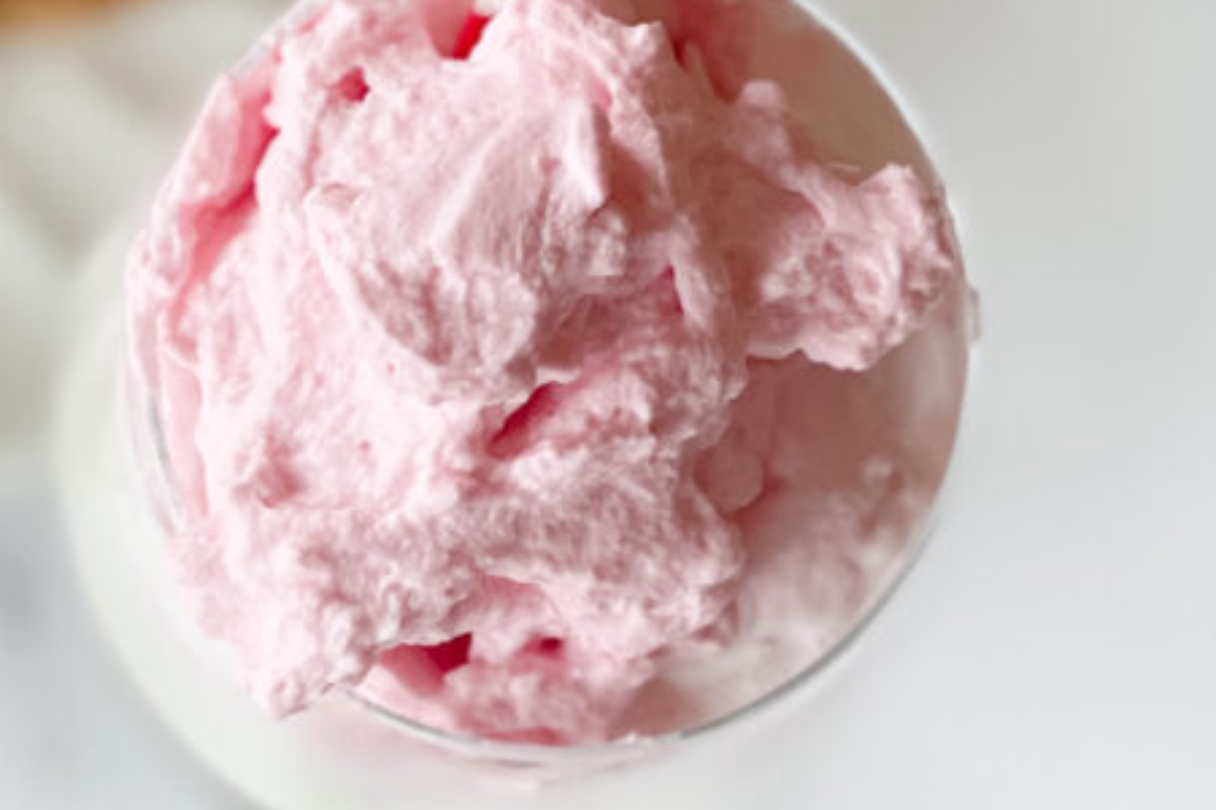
1. how far away is the pink whipped cream from the camera in this shot
Measure in cm. Roughly is fine.
35 centimeters.
2. What's the depth of the clear glass rim in this frame in cm? Roughly is fine.
38 centimeters.
